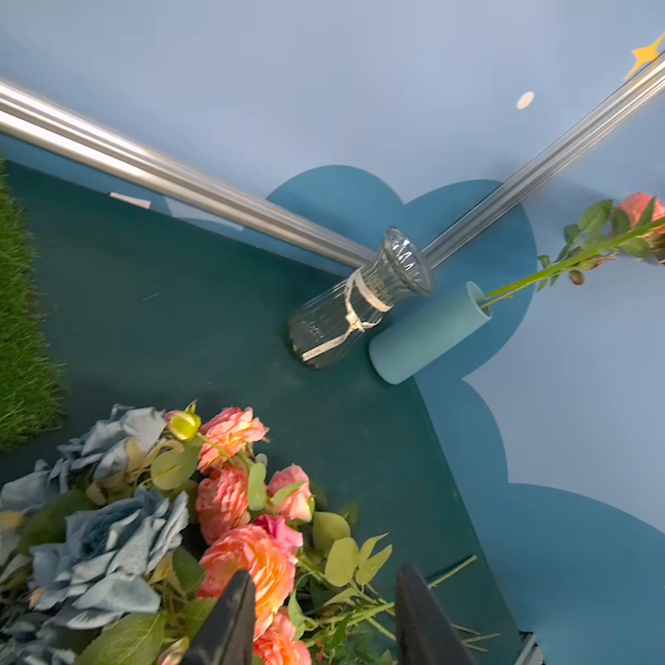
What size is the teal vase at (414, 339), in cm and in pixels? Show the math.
True size ~ 22.1 cm
Endpoints: (374, 368), (483, 291)
Apparent size = sqrt((483 - 374)**2 + (368 - 291)**2) = 133 px
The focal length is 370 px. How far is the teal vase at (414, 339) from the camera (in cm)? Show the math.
Depth = focal length * true size / apparent size = 370 * 22.1 / 133 = 61.5 cm
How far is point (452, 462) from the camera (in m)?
0.78
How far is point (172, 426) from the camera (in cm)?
33.5
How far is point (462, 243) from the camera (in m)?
0.77
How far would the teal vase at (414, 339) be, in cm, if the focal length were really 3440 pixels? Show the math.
Depth = focal length * true size / apparent size = 3440 * 22.1 / 133 = 571.6 cm
